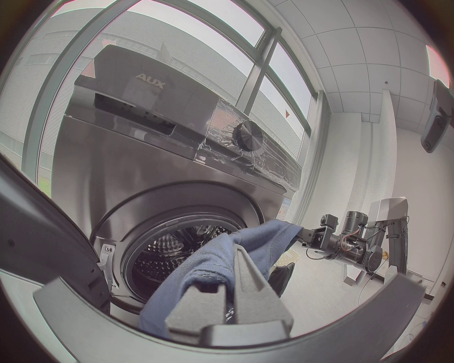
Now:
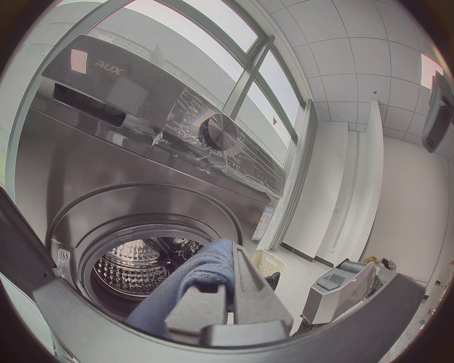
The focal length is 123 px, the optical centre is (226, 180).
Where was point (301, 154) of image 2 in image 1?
[315, 146]
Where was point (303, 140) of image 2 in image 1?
[316, 131]
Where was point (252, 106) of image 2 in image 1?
[264, 100]
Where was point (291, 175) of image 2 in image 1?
[305, 168]
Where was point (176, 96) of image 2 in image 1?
[212, 107]
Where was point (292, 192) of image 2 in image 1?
[306, 185]
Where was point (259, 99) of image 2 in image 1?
[271, 93]
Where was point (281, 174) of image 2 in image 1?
[298, 168]
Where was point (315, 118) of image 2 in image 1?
[328, 109]
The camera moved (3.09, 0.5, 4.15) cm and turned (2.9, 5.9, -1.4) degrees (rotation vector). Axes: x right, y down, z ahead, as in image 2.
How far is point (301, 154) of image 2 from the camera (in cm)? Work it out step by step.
Same point in image 1: (315, 146)
Lens distortion: too large to triangulate
Depth ~ 180.8 cm
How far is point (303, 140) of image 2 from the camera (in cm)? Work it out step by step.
Same point in image 1: (316, 131)
Lens distortion: too large to triangulate
Depth ~ 183.6 cm
